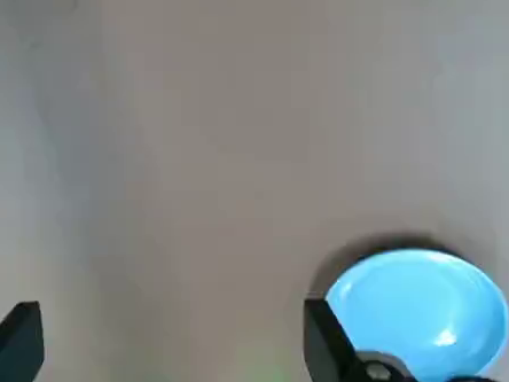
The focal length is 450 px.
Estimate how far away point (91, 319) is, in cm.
61.8
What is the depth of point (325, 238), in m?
0.505
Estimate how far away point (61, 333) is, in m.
0.638
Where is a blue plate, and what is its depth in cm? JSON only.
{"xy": [424, 308], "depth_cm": 50.6}
